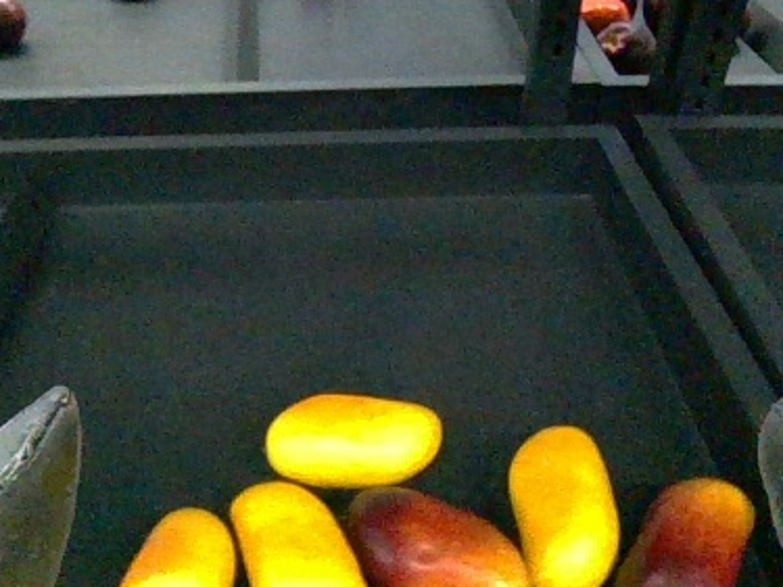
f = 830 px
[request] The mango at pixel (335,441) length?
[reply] 123 millimetres.
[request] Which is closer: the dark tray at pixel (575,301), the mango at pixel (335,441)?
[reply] The mango.
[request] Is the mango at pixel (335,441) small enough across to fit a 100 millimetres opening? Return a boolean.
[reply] True
